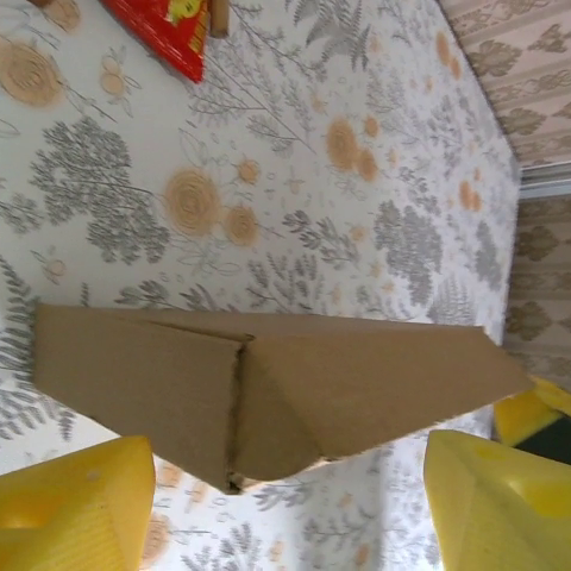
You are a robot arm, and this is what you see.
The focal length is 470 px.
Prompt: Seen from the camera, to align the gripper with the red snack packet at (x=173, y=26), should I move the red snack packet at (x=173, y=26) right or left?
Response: right

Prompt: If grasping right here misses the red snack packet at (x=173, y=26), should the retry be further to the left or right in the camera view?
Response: left

